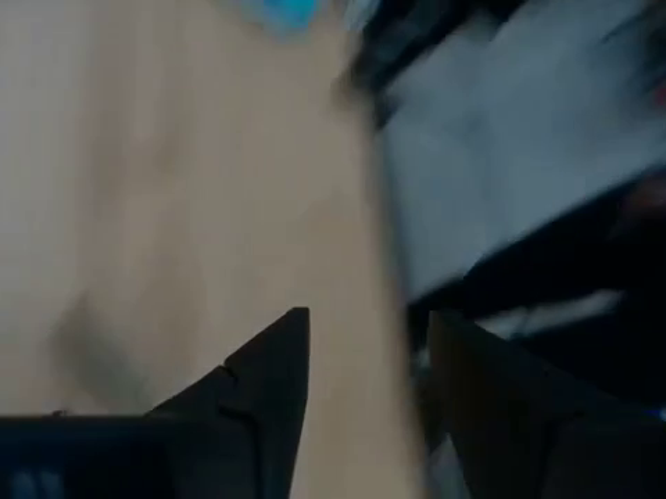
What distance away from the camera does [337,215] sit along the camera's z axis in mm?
308

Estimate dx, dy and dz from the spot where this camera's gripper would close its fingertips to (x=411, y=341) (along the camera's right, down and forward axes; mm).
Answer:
(47, 47, 215)

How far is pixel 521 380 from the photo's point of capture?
6.8 cm

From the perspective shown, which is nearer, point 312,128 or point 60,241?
point 60,241

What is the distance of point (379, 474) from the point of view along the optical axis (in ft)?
0.902

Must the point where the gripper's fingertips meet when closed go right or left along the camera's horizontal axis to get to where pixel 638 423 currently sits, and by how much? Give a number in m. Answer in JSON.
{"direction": "right", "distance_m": 0.022}

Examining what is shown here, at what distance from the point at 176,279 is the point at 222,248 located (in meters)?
0.031

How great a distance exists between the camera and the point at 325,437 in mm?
257

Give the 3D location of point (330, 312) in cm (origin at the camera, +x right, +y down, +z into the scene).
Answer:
(-0.1, 4.0, 28.2)

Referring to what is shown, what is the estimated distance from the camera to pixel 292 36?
324 mm

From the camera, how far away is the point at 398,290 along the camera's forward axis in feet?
1.082

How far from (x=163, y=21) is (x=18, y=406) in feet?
0.690

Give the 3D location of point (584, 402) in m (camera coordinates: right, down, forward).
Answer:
(0.035, 0.021, 0.061)

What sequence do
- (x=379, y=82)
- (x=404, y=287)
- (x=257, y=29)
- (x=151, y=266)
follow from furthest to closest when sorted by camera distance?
(x=379, y=82), (x=404, y=287), (x=257, y=29), (x=151, y=266)

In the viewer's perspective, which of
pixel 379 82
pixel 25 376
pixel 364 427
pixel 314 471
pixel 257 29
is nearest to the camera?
pixel 25 376

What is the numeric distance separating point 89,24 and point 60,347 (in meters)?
0.161

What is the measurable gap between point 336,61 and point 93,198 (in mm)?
221

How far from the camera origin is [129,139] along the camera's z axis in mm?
225

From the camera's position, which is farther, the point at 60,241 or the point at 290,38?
the point at 290,38

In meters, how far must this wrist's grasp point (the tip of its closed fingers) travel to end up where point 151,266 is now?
0.145

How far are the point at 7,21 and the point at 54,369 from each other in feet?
0.516

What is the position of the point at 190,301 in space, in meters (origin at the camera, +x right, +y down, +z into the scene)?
(-0.071, 0.026, 0.225)

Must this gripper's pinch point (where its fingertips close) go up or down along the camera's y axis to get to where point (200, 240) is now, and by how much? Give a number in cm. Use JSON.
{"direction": "up", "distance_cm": 2.5}

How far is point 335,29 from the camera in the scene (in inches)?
14.18

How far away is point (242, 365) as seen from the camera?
7.3 centimetres

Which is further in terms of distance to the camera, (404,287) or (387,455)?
(404,287)
